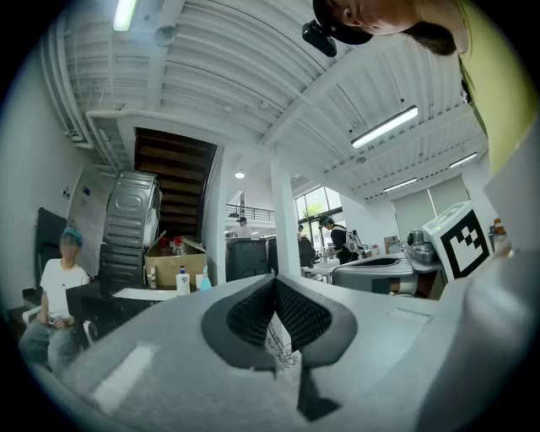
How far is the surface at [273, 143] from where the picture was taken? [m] 2.06 m
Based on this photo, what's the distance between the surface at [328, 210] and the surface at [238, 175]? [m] 5.43 m
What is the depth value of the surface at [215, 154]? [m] 2.24 m
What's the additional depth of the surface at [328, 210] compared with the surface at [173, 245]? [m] 5.82 m
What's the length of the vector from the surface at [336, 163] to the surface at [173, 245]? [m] 3.36 m
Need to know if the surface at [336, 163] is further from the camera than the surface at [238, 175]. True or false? false
